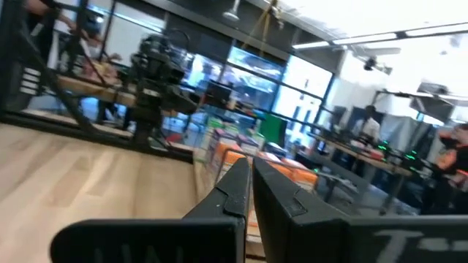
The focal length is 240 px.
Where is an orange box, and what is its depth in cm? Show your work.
Location: (304, 177)
Endpoints: (281, 160), (314, 185)
Size in pixels = √((314 - 281)² + (185 - 160)²) = 41 px
Actual size ≈ 7.4 cm
Depth = focal length · actual size / size in pixels = 240 · 7.4 / 41 = 43.3 cm
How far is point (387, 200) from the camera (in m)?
3.147
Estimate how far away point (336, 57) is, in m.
4.588
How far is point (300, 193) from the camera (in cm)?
7.2
